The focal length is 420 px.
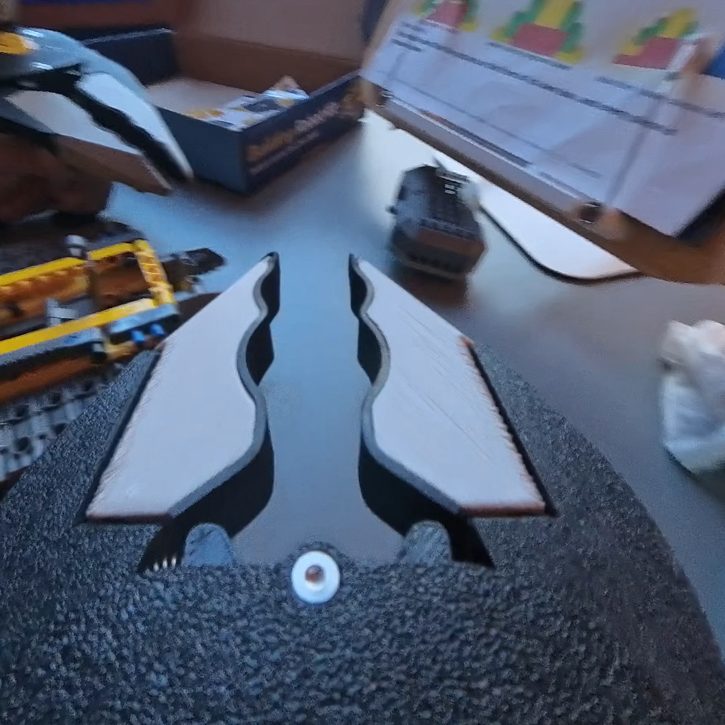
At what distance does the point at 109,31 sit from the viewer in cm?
57.0

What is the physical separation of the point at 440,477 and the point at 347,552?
12.9 cm

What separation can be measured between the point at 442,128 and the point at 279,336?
0.606ft

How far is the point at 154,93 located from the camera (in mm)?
493

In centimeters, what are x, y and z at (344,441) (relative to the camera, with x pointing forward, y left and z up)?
(21.5, 1.0, -3.7)

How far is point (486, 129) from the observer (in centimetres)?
27.7

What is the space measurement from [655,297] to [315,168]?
297 millimetres

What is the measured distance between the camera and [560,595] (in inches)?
2.40

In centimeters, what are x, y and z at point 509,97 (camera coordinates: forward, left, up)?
(26.7, -9.6, 17.4)

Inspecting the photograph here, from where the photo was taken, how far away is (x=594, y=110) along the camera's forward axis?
237 millimetres

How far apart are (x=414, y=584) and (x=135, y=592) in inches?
1.31

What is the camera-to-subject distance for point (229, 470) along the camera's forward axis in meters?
0.069

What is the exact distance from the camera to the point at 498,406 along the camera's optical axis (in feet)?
0.281

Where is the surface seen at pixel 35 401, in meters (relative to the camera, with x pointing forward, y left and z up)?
(0.160, 0.131, -0.015)

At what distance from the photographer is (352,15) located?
16.83 inches

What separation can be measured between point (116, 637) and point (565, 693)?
0.047m

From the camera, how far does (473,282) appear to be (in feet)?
0.990

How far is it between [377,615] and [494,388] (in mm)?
50
